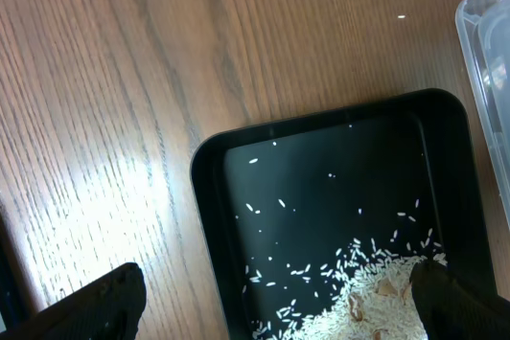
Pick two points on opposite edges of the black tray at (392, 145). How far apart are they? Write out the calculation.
Physical size: about 19.1 cm
Opposite edges: (205, 238), (478, 188)
Apparent size = sqrt((478 - 205)^2 + (238 - 188)^2) = 278 px
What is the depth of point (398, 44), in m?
0.24
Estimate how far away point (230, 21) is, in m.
0.23
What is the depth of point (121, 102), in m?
0.23
